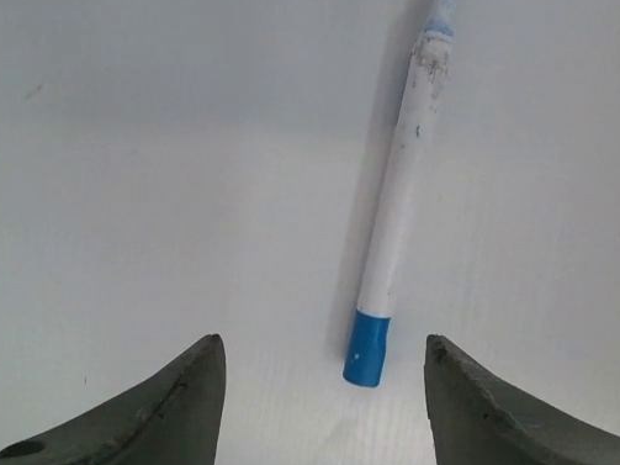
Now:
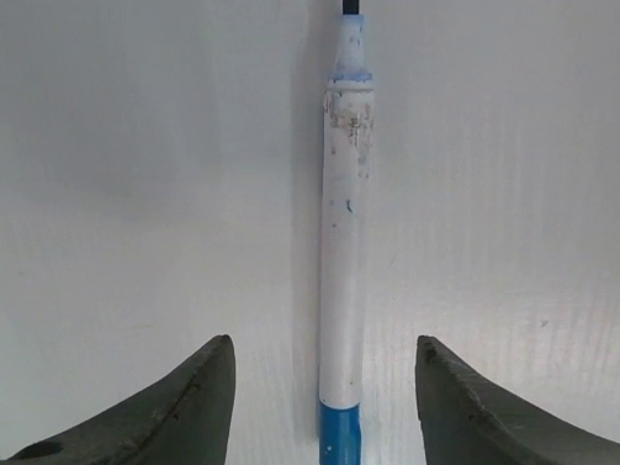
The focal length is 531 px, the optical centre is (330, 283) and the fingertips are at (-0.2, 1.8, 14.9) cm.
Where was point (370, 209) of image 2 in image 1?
[433, 138]
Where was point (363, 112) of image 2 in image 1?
[442, 58]
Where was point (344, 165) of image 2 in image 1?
[420, 97]
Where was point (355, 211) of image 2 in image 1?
[422, 137]
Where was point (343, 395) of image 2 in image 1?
[380, 304]
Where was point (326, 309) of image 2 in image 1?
[379, 224]
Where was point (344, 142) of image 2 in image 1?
[424, 78]
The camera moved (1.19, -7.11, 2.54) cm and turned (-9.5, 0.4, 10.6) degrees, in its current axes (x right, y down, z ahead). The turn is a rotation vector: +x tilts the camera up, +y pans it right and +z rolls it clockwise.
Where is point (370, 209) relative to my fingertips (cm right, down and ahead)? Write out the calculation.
Same point in image 1: (433, 138)
Lens distortion: small
With the camera's turn undone = (433, 138) rotated by (9.5, -0.4, -10.6) degrees = (397, 21)
Parallax in y = 21 - 209 = -188 px
Pixels from centre = 21 - 283 = -262 px
Depth = (focal length × move down - pixels from centre × move ahead) / parallax = (531 × (-7.11) - (-262) × 2.54) / (-188) = (-3775.41 - (-665.48)) / (-188) = -3109.93 / (-188) = 16.5 cm
Right of the camera = (x - centre x) × depth / focal length = (370 - 330) × 16.5 / 531 = 1.2 cm
Down from the camera = (y - centre y) × depth / focal length = (209 - 283) × 16.5 / 531 = -2.3 cm
Offset = (right, down, depth) - fingertips = (1.2, -2.3, 16.5) - (-0.2, 1.8, 14.9) = (1.4, -4.1, 1.6) cm
Is that point where the fingertips would close? no
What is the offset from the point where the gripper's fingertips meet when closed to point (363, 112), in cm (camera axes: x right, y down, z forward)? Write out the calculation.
Same point in image 1: (442, 58)
Lens distortion: small
With the camera's turn undone = (442, 58) rotated by (9.5, -0.4, -10.6) degrees = (393, -73)
Parallax in y = -73 - 112 = -185 px
Pixels from centre = -73 - 283 = -356 px
Depth = (focal length × move down - pixels from centre × move ahead) / parallax = (531 × (-7.11) - (-356) × 2.54) / (-185) = (-3775.41 - (-904.24)) / (-185) = -2871.17 / (-185) = 15.5 cm
Right of the camera = (x - centre x) × depth / focal length = (363 - 330) × 15.5 / 531 = 1.0 cm
Down from the camera = (y - centre y) × depth / focal length = (112 - 283) × 15.5 / 531 = -5.0 cm
Offset = (right, down, depth) - fingertips = (1.0, -5.0, 15.5) - (-0.2, 1.8, 14.9) = (1.2, -6.8, 0.6) cm
Is that point where the fingertips would close? no
